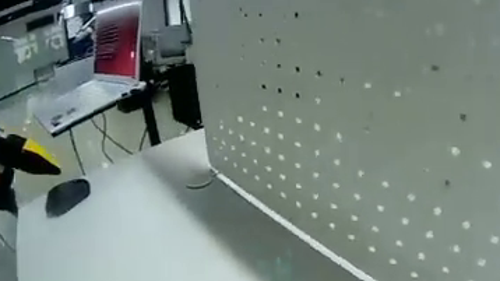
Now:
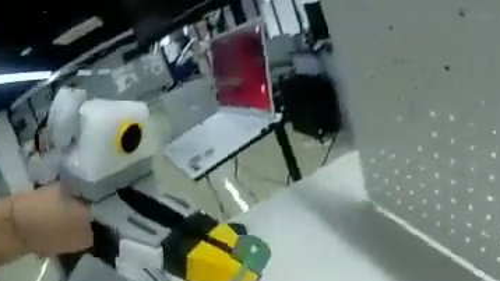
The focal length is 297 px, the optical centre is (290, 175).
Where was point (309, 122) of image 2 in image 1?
[190, 112]
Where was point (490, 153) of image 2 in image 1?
[328, 101]
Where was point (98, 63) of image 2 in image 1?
[3, 28]
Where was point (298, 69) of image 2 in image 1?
[187, 59]
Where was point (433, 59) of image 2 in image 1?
[278, 7]
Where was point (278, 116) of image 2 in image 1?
[141, 84]
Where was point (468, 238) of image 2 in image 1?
[309, 205]
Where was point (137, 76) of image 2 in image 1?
[37, 47]
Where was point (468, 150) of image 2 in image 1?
[305, 101]
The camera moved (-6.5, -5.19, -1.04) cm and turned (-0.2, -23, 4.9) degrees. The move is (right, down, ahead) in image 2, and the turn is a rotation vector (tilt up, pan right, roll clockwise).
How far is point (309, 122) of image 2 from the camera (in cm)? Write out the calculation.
In image 1: (190, 112)
Lens distortion: too large to triangulate
Depth ≈ 273.6 cm
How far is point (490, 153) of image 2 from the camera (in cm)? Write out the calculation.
In image 1: (328, 101)
Lens distortion: too large to triangulate
Depth ≈ 23.5 cm
